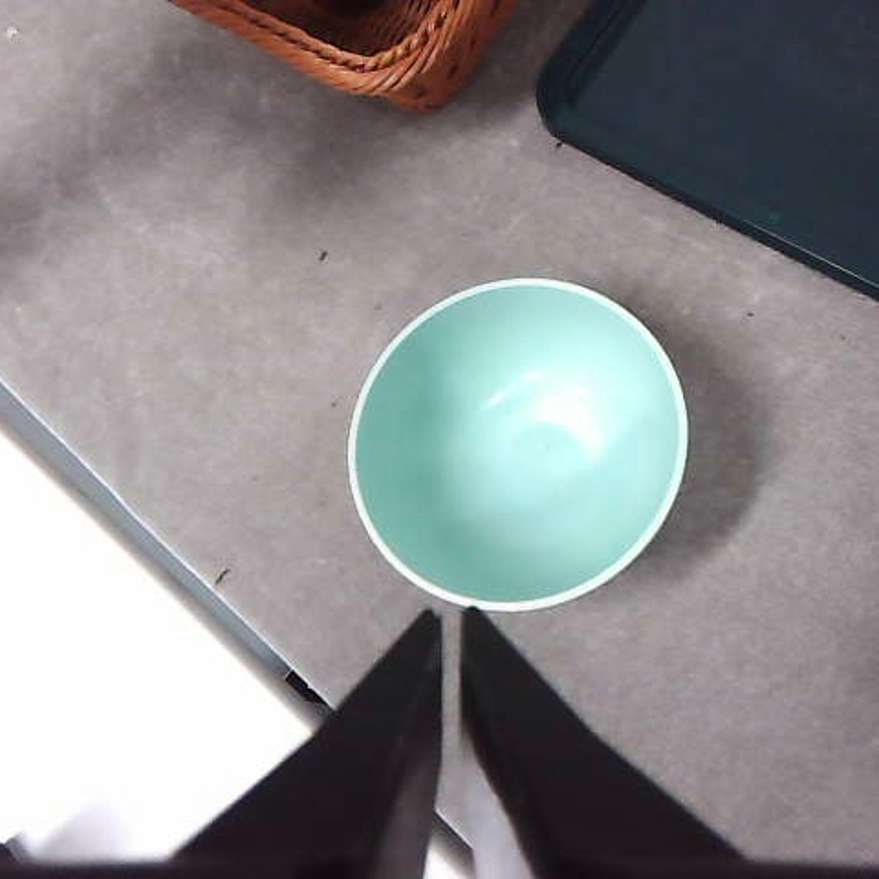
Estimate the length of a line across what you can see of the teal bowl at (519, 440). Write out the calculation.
Physical size ≈ 11.4 cm
Opposite edges: (350, 434), (686, 456)
Size in the image = √((686 - 350)² + (456 - 434)²) = 337 px
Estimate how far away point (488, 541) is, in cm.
31.0
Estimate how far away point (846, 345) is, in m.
0.312
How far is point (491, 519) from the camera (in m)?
0.319
